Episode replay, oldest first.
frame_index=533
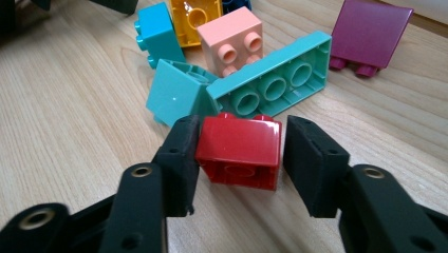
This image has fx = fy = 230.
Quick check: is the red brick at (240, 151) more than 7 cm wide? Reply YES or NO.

NO

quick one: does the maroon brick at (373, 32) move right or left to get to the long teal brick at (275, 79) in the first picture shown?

Left

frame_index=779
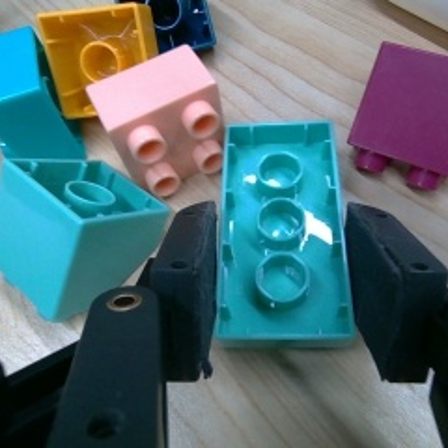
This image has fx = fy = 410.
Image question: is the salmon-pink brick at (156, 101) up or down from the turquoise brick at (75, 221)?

Up

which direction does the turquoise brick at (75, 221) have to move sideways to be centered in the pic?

Right

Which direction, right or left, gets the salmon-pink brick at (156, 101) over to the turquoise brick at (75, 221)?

Left

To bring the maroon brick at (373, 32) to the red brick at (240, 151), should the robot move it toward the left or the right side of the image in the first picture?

Left

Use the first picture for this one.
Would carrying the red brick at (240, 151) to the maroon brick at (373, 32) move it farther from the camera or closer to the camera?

Farther

